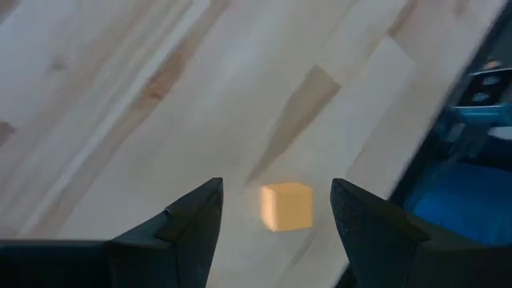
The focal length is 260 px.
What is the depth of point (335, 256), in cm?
23.0
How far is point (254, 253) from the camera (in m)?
0.210
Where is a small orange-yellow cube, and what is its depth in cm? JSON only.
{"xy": [285, 205], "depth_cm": 18.3}
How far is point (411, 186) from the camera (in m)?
0.248
